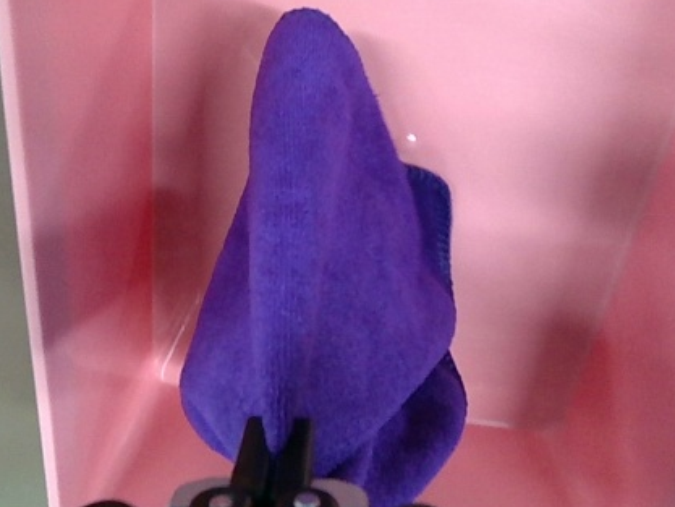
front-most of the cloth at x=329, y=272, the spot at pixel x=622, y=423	The cloth at x=329, y=272
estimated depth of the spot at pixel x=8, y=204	293 mm
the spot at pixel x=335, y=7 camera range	247 mm
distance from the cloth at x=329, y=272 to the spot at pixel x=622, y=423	178 mm
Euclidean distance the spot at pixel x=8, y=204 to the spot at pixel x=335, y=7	179 mm
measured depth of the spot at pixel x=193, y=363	181 mm
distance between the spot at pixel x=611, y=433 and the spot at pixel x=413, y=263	148 mm
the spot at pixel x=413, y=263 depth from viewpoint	214 mm
